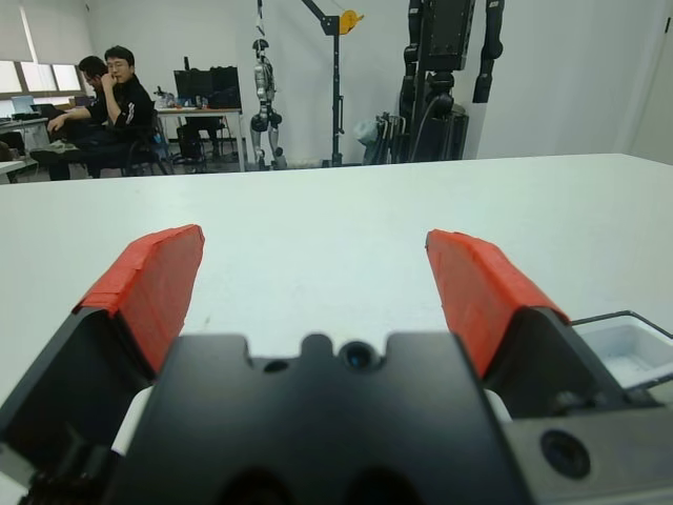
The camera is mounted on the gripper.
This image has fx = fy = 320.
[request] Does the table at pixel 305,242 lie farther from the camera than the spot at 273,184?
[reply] nope
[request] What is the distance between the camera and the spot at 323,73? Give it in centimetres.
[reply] 276.3 centimetres
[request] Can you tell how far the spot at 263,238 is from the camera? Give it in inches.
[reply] 14.8 inches
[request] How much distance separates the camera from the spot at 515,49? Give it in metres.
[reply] 2.330 metres
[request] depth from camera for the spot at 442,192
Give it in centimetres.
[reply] 54.3 centimetres
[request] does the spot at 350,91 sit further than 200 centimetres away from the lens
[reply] yep
